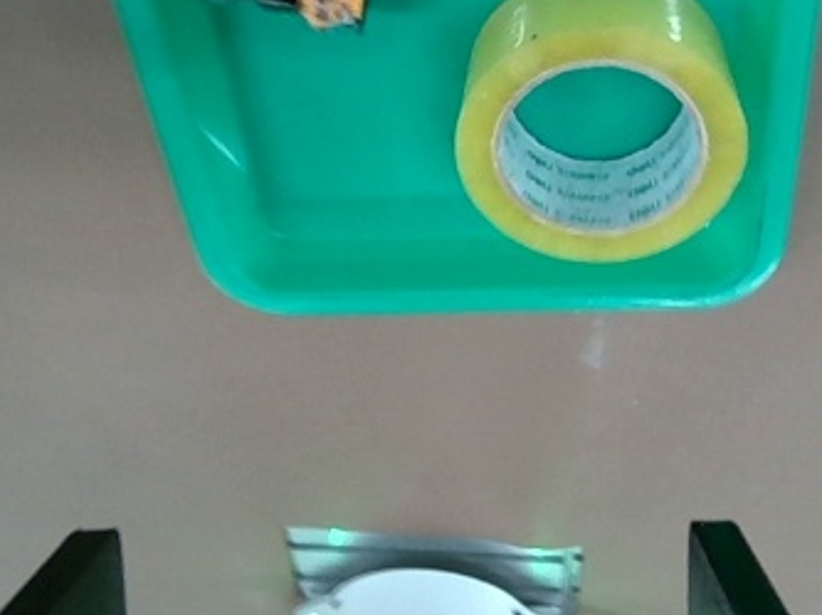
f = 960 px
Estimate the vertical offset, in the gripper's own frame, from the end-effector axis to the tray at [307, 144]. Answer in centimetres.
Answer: up: 5.5 centimetres
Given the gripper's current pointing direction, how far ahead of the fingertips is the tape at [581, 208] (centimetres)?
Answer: approximately 24.2 centimetres
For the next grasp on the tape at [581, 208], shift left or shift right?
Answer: right
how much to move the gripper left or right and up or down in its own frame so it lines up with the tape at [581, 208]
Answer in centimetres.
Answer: right: 5.6 centimetres, up: 3.0 centimetres
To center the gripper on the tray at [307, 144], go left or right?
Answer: left
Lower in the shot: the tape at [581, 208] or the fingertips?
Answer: the fingertips
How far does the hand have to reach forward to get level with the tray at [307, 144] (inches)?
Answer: approximately 10.8 inches
